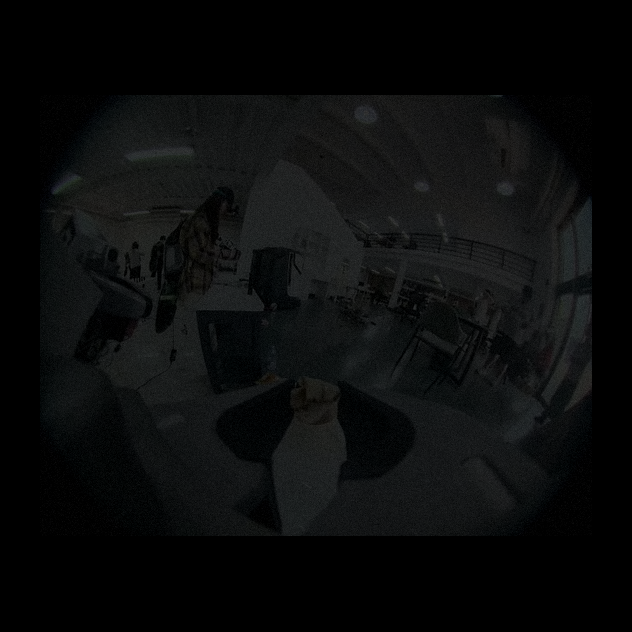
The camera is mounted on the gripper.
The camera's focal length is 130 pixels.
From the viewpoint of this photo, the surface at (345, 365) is 119 cm away.
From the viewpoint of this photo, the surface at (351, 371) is 113 cm away.
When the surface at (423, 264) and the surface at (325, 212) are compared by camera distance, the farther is the surface at (423, 264).
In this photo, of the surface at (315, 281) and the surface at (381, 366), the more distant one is the surface at (315, 281).
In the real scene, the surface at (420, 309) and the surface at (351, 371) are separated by 401 cm, point to point.
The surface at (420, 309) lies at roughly 361 cm from the camera.
